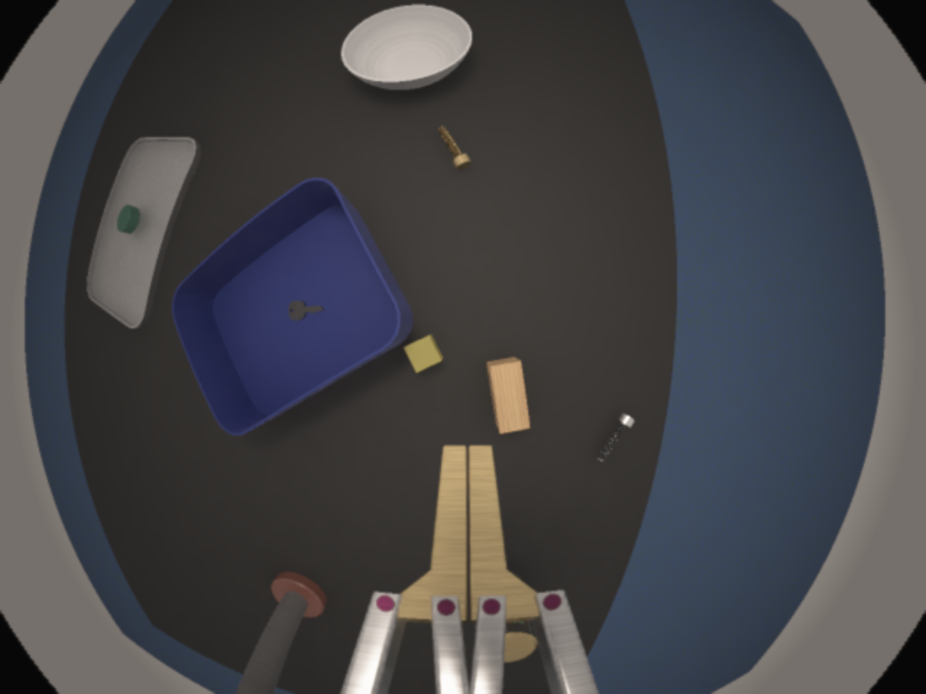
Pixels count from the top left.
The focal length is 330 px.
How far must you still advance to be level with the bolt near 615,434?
15.5 centimeters
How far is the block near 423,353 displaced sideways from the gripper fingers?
left 4.1 centimeters
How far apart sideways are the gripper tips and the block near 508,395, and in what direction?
right 4.3 centimeters
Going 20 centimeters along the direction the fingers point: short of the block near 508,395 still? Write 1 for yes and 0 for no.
0
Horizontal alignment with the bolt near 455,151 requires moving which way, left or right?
left
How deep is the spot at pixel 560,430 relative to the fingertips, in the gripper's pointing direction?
16.7 centimeters
